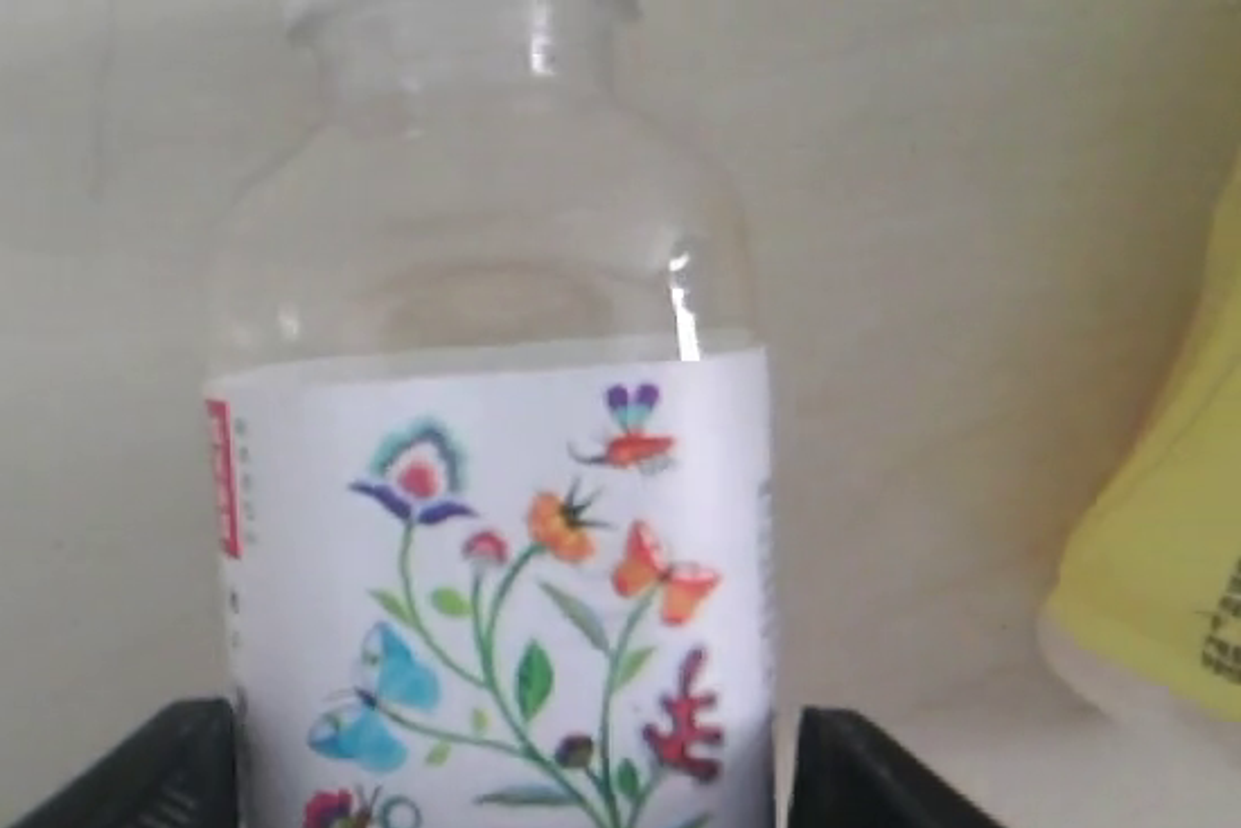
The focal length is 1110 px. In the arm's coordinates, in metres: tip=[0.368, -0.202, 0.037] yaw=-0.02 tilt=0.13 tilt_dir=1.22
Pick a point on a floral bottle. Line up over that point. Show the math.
Floral bottle: pixel (497, 680)
Going straight down, the gripper lands at: (529, 787)
Error right in the picture ≈ -0.004 m
Error up in the picture ≈ 0.015 m
Picture right, in the arm's axes = (cos(yaw), sin(yaw)) = (cos(-0.02), sin(-0.02)) = (1.000, -0.020)
Picture up, in the arm's axes = (-sin(yaw), cos(yaw)) = (0.020, 1.000)
Move = error right · picture right + error up · picture up = -0.004 · (1.000, -0.020) + 0.015 · (0.020, 1.000) = (-0.004, 0.015) m
Target = tip + move = (0.368, -0.202) + (-0.004, 0.015) = (0.364, -0.187) m
Length of the move = √((-0.004)² + 0.015²) = 0.016 m
Lined up before moving (within 0.02 m)? 0.016 < 0.02, so yes
